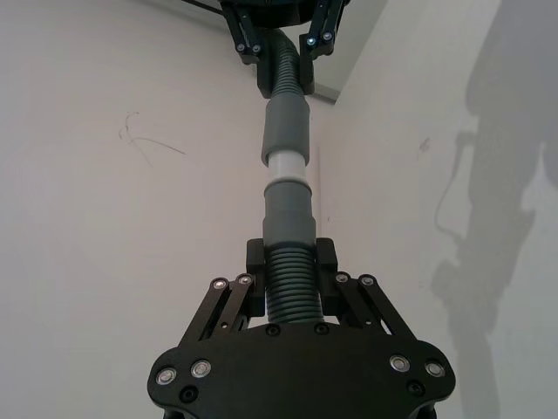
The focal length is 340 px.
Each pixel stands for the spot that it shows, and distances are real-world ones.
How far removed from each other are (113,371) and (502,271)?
1.518ft

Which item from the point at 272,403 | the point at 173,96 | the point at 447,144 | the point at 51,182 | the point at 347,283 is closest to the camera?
the point at 272,403

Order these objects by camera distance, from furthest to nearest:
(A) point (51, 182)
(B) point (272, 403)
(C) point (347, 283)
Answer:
(A) point (51, 182) → (C) point (347, 283) → (B) point (272, 403)

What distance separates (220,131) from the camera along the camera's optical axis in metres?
0.79

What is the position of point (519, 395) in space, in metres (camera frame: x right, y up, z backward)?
(0.136, -0.104, -0.191)

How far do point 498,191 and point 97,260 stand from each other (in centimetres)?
52.0

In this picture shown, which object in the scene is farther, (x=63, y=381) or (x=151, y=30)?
(x=151, y=30)

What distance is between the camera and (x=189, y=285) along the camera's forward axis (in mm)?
555

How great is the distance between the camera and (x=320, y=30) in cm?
22.1

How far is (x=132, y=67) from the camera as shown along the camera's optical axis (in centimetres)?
78.9

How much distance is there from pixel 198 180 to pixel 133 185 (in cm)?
12.2

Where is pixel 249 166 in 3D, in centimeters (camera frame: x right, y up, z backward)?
(-6.3, 9.8, -75.9)

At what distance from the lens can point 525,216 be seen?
22.8 centimetres

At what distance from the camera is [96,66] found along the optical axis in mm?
748

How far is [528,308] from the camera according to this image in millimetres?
200

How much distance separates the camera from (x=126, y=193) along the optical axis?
1.981ft

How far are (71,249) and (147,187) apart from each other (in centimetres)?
17.0

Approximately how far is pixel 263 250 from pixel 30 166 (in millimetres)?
579

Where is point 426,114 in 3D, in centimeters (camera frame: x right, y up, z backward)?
(18.6, 12.0, -42.8)

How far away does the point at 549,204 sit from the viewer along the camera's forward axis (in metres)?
0.22

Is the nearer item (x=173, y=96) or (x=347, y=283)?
(x=347, y=283)

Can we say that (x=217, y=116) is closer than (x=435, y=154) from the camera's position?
No

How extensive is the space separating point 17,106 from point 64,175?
17.4 centimetres
